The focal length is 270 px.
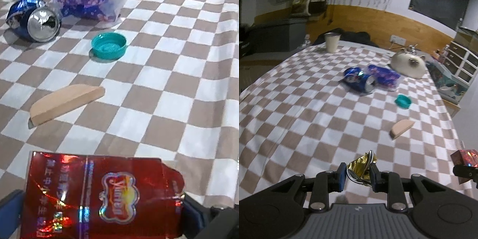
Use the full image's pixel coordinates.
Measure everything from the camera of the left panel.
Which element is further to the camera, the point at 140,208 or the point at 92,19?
the point at 92,19

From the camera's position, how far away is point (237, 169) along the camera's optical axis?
227mm

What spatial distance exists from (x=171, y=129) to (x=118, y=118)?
0.190ft

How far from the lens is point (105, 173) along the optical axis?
0.121 metres

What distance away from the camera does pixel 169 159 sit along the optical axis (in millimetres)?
249

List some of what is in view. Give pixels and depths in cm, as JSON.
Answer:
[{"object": "blue flowered wrapper", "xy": [86, 3], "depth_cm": 39.6}, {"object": "flat red shiny packet", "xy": [100, 200], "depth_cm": 11.2}, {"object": "crushed blue can", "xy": [34, 21], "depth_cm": 37.2}, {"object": "teal lid", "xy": [109, 45], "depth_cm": 37.5}]

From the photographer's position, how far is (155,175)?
121 mm

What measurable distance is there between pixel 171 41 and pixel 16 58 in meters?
0.235

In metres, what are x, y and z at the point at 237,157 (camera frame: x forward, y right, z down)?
(0.236, 0.114, 0.035)

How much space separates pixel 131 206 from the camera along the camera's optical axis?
0.111 meters

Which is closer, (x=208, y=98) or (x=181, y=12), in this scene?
(x=208, y=98)

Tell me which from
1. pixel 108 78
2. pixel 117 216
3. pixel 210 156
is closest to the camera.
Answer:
pixel 117 216

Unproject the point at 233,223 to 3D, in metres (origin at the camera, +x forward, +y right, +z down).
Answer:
(0.077, 0.038, 0.034)

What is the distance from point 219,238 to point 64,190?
0.070 m

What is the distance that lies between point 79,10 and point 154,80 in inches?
7.76

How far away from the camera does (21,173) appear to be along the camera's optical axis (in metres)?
0.246

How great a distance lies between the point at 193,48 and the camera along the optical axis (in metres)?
0.366

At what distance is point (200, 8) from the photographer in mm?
450
